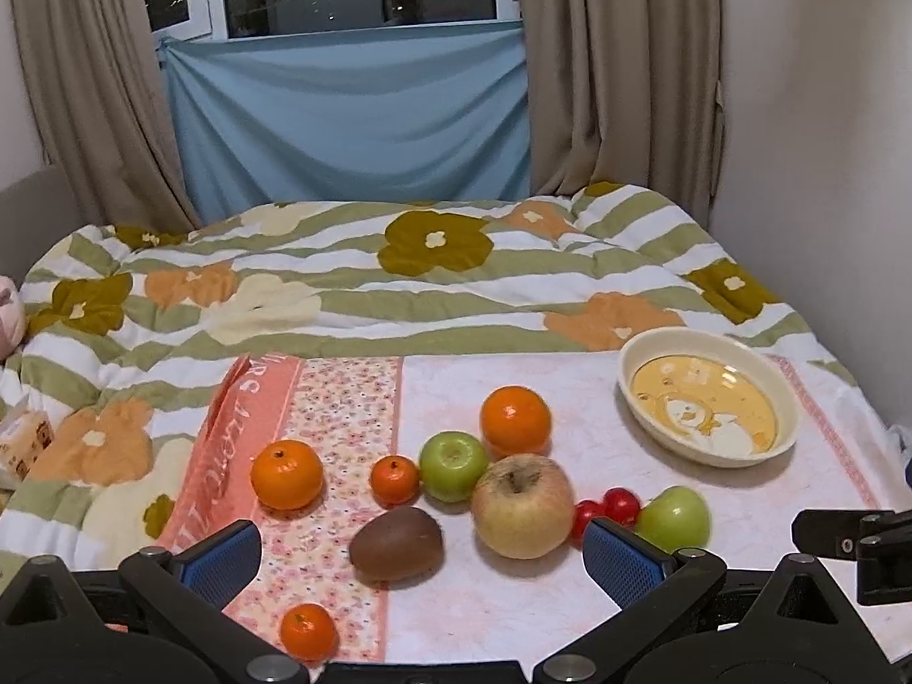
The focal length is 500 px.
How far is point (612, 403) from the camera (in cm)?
46.8
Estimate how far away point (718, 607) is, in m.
0.09
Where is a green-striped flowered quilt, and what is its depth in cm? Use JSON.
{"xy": [403, 279], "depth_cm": 103.7}
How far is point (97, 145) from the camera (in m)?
1.19
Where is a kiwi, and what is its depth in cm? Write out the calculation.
Pixel: (398, 543)
Opposite edges: (355, 568), (440, 529)
Size in pixels = √((440 - 355)² + (568 - 529)²) = 94 px
Actual size ≈ 6.4 cm
Distance from the camera = focal length × actual size / size in pixels = 500 × 6.4 / 94 = 34.0 cm
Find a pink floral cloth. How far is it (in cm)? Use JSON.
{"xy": [497, 602], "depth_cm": 32.4}
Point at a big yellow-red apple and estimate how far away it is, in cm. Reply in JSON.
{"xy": [522, 506], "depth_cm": 31.5}
